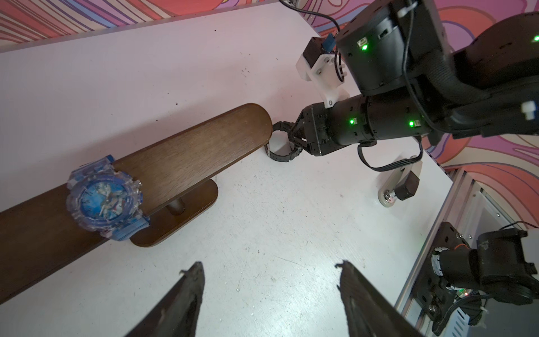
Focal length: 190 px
(1) Determine whether the gripper is lined up with the dark wooden stand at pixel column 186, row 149 to a tolerance of 3 centimeters. (yes/no)
Solution: no
(2) For alignment with the translucent blue watch, what lateral step should the arm take? Tell me briefly.
Solution: 10.9 centimeters left.
(3) Would the translucent blue watch remain out ahead of the end effector after it moves 1.9 centimeters forward? (yes/no)
Solution: yes
